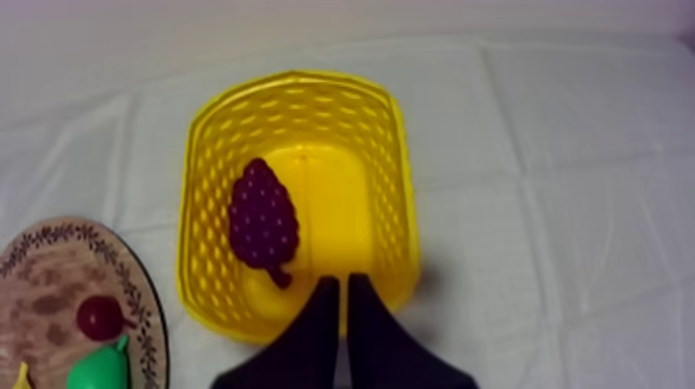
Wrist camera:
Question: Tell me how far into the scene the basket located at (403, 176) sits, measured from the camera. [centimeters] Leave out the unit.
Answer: 29.9

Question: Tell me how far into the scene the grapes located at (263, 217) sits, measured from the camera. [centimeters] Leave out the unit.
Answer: 34.2

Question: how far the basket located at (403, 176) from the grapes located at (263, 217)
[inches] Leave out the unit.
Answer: 5.1

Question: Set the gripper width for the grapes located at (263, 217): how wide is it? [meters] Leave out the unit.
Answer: 0.062

